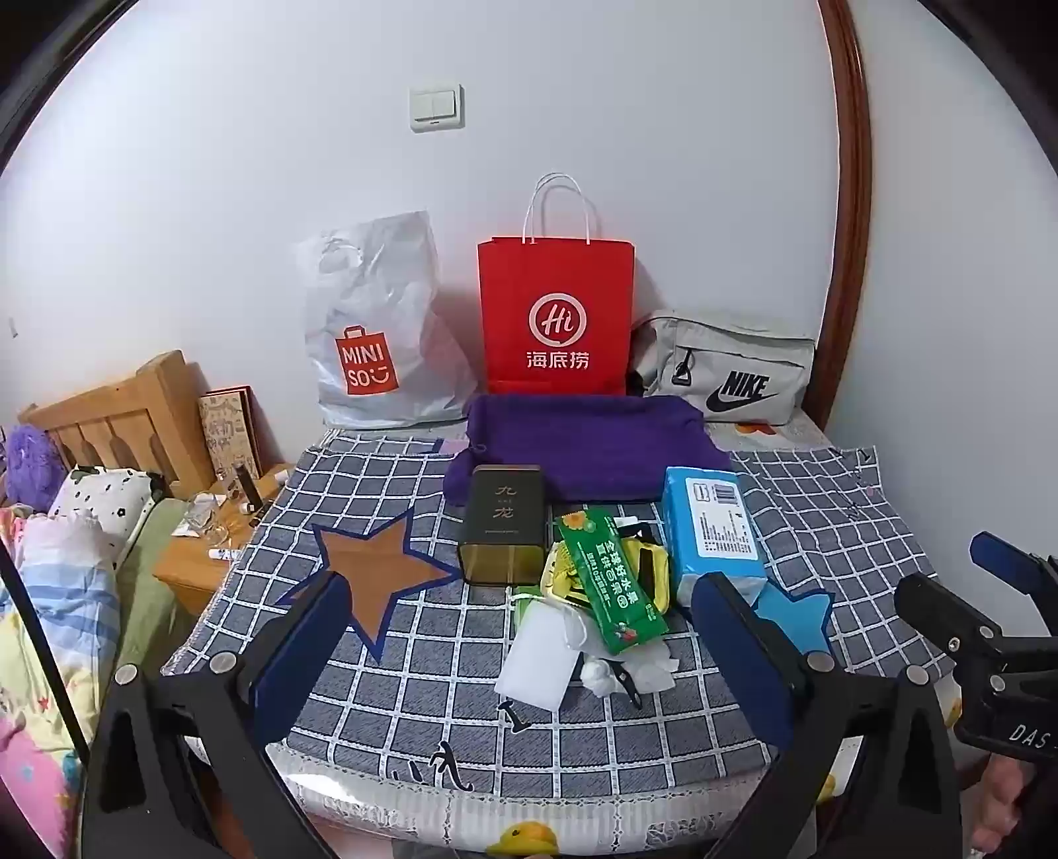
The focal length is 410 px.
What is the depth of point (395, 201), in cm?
57.0
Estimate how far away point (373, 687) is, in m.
0.292
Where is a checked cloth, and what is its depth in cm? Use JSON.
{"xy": [424, 701], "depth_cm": 28.6}
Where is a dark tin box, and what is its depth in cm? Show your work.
Location: (503, 522)
Edge pixels: (463, 524), (546, 528)
Apparent size = √((546 - 463)² + (528 - 524)²) = 83 px
Real size ≈ 7.7 cm
Distance = focal length · real size / apparent size = 410 · 7.7 / 83 = 38.0 cm
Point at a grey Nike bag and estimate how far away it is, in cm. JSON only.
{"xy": [728, 371], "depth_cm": 59.6}
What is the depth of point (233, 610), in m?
0.330
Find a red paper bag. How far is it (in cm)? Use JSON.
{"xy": [556, 318], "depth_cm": 58.2}
